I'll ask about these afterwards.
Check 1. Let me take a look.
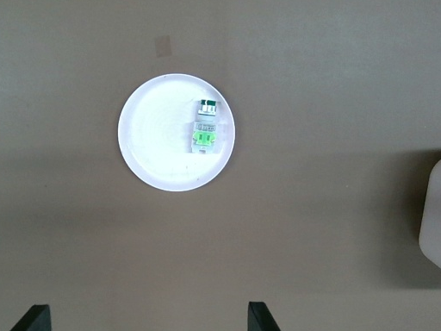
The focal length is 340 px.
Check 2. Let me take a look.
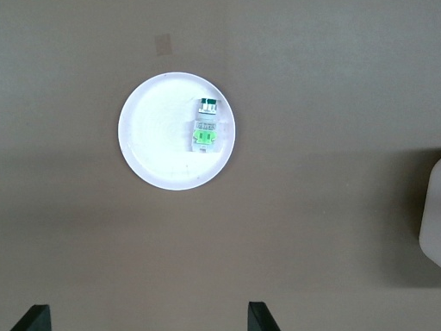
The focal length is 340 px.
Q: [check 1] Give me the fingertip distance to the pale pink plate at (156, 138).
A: 40.4 centimetres
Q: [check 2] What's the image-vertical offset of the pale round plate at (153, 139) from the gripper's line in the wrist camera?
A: 10.2 centimetres up
